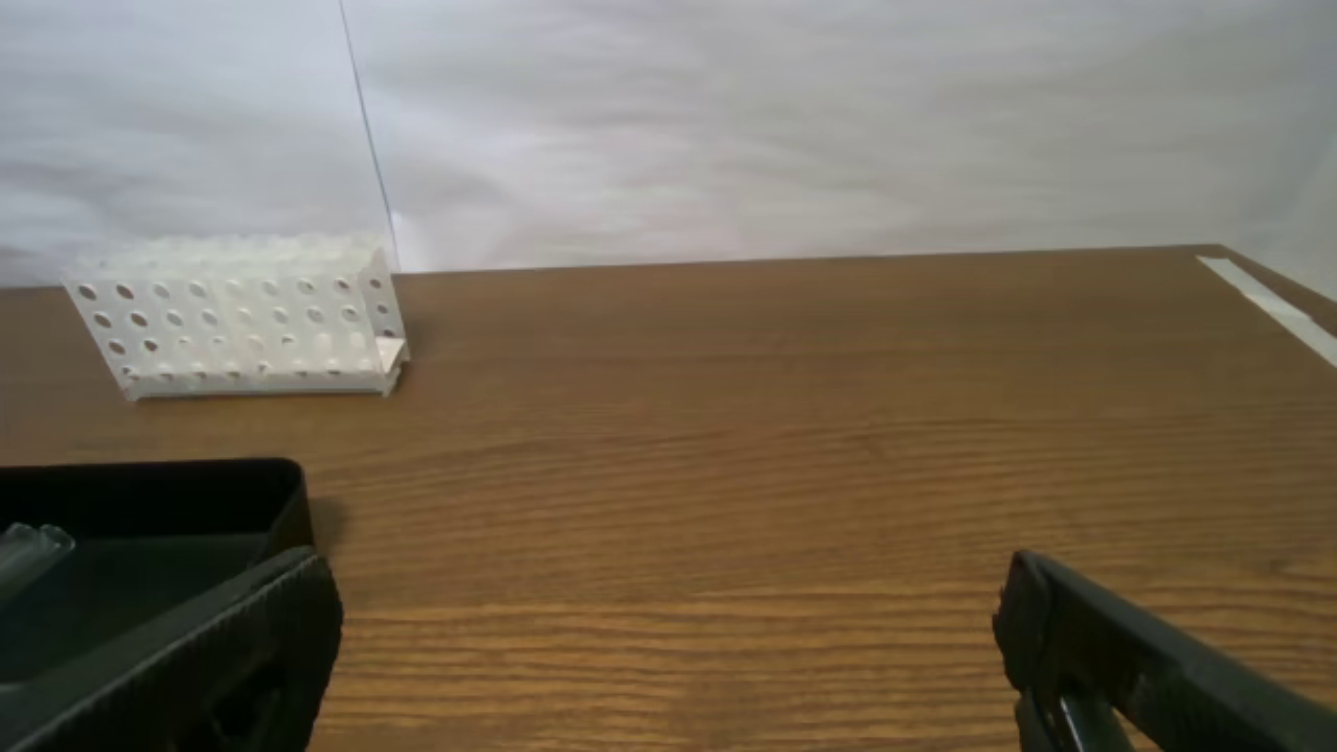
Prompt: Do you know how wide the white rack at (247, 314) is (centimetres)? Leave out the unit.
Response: 10.3

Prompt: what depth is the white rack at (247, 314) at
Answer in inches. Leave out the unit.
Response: 16.9

